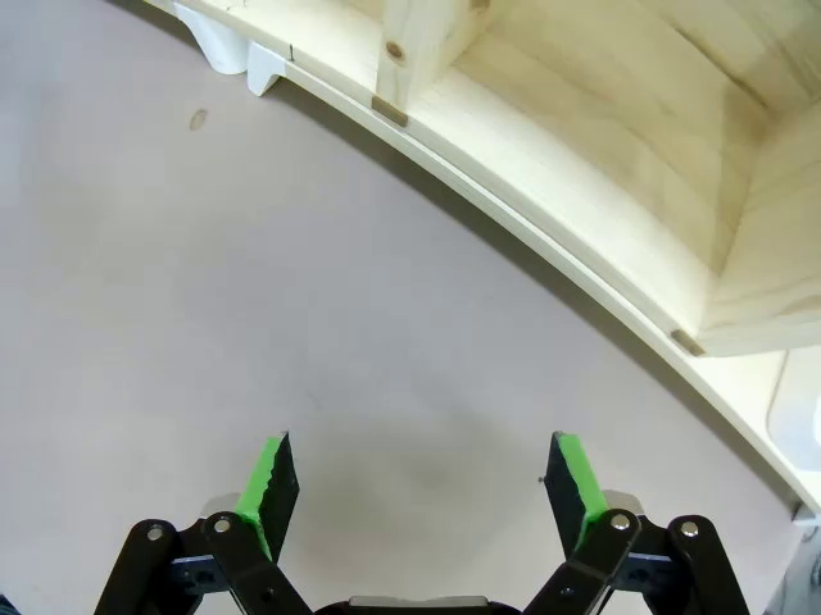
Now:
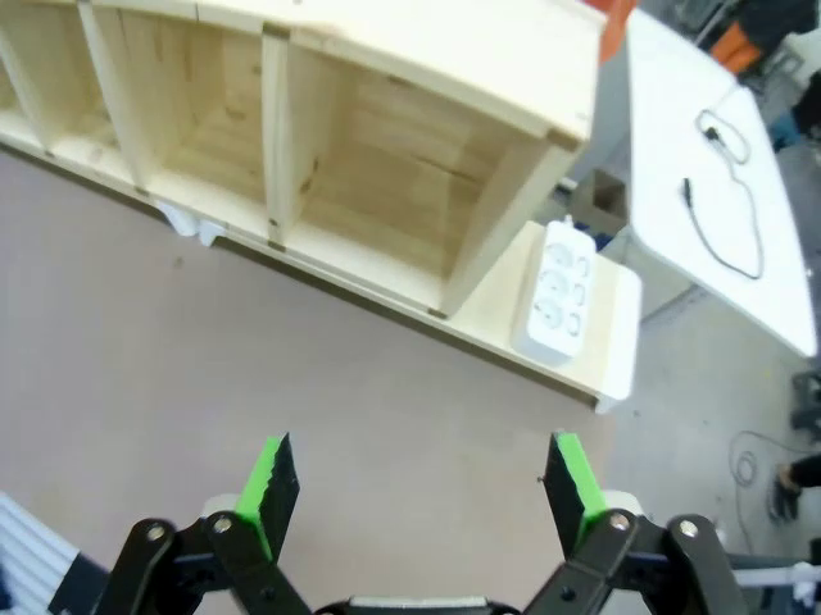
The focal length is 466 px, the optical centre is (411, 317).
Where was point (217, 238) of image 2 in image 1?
[277, 82]
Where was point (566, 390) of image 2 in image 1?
[776, 483]
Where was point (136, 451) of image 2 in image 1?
[63, 451]
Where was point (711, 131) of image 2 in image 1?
out of view
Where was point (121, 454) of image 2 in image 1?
[41, 447]
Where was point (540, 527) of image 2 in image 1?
out of view
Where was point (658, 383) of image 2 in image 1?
hidden
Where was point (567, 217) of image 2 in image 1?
hidden
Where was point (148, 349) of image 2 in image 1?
[108, 270]
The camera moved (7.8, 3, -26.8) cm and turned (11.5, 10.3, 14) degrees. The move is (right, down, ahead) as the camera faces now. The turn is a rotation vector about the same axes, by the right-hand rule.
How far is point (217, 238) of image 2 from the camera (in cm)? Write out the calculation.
Match in image 1: (277, 82)
Lens distortion: too large to triangulate
Depth by eye: about 54.0 cm
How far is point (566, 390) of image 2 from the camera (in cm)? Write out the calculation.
Match in image 1: (776, 483)
Lens distortion: too large to triangulate
Depth by eye: about 57.1 cm
